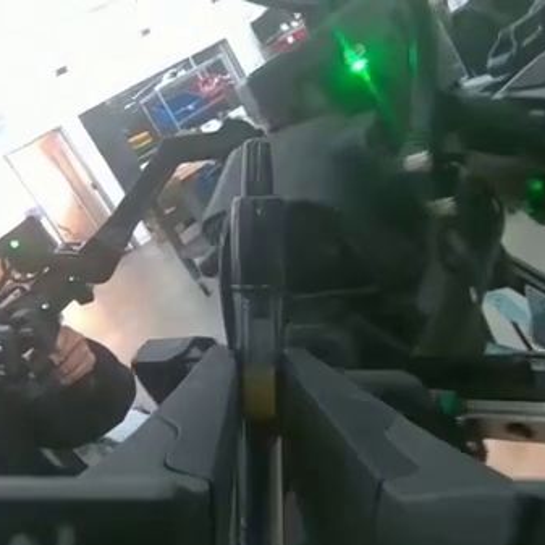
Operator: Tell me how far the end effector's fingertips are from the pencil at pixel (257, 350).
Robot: 0.5 in
